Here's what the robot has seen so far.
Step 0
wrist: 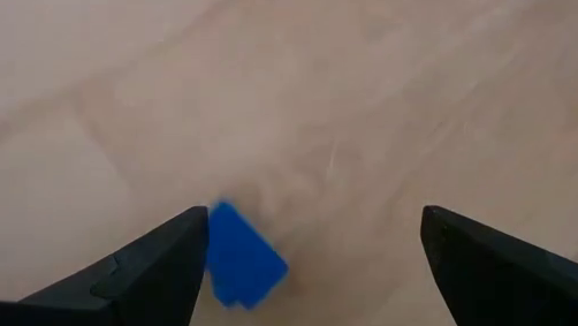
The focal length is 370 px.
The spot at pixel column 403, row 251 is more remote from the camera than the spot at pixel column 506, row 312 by 9.3 cm.
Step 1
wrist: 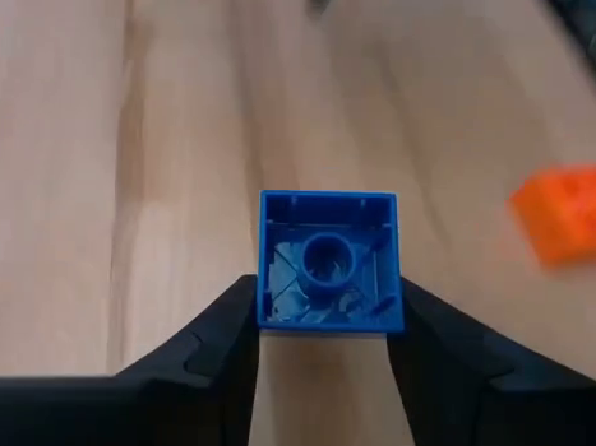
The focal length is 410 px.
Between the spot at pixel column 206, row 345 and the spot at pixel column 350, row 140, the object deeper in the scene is the spot at pixel column 350, row 140.
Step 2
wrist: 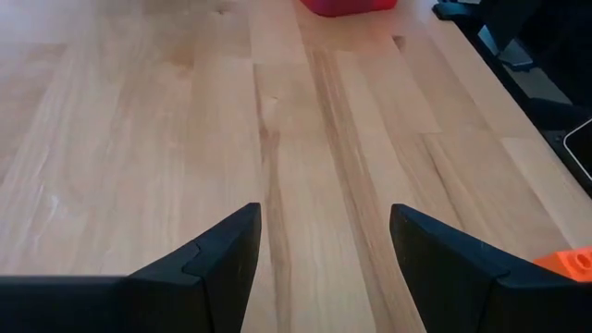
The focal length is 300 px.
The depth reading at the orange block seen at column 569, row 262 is 15.8 cm.
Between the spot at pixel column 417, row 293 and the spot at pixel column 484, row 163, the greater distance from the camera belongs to the spot at pixel column 484, row 163.
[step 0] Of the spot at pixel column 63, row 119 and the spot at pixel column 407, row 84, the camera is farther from the spot at pixel column 407, row 84.
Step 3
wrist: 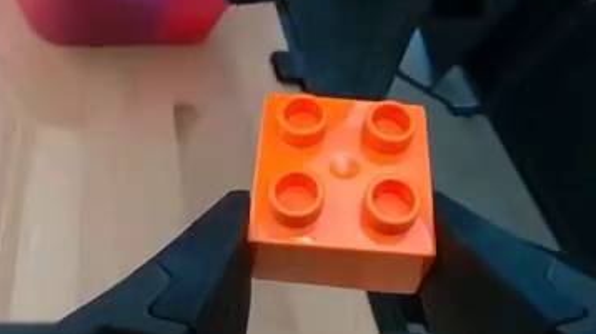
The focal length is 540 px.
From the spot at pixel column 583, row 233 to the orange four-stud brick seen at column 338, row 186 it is 206.0 cm.
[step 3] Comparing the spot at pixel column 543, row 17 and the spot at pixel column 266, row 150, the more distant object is the spot at pixel column 543, row 17.
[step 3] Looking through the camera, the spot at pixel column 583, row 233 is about 189.8 cm away.
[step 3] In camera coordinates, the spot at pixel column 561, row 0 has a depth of 198.3 cm.
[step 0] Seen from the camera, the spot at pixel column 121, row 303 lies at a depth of 6.0 cm.
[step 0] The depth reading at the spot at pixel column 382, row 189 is 16.7 cm.
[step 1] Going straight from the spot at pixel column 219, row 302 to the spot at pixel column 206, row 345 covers 2.0 cm.
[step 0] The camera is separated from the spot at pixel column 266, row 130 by 15.8 cm.
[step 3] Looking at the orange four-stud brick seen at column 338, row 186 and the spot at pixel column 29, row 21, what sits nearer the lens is the orange four-stud brick seen at column 338, row 186.
